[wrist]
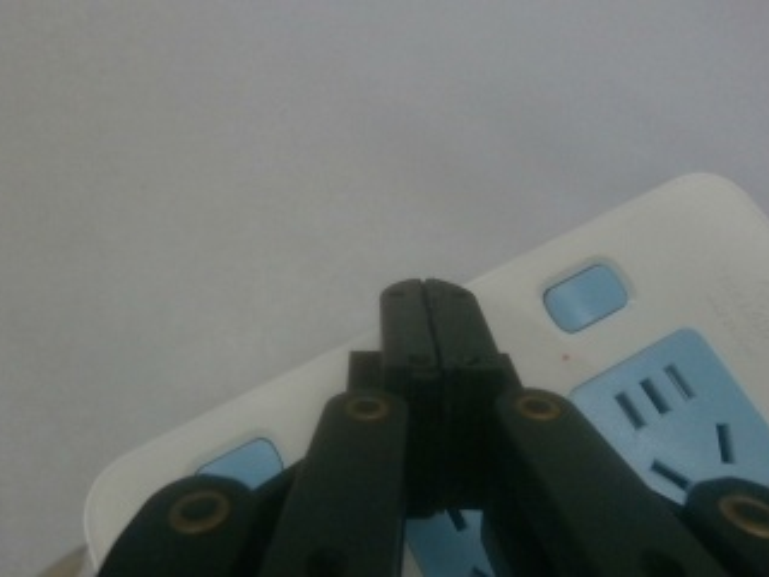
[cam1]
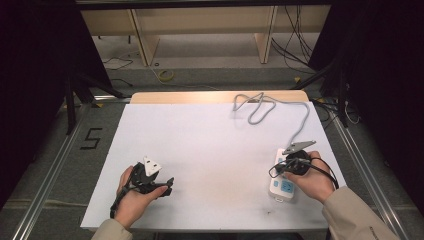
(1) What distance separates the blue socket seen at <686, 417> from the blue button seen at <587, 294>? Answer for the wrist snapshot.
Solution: ~1.2 inches
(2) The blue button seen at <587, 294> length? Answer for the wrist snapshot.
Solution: Estimated 0.7 inches.
